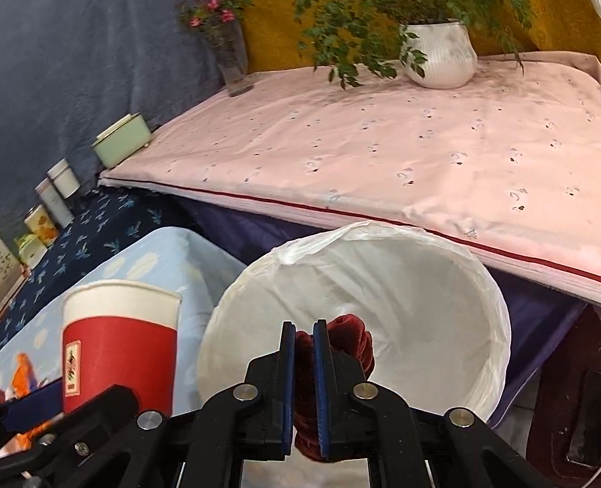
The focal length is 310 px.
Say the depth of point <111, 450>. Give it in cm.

5.0 centimetres

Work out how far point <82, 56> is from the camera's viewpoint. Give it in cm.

71.6 centimetres

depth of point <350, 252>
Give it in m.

0.318 metres

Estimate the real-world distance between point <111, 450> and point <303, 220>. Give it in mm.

331 millimetres

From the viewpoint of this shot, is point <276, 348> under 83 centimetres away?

yes

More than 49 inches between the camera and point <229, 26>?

no

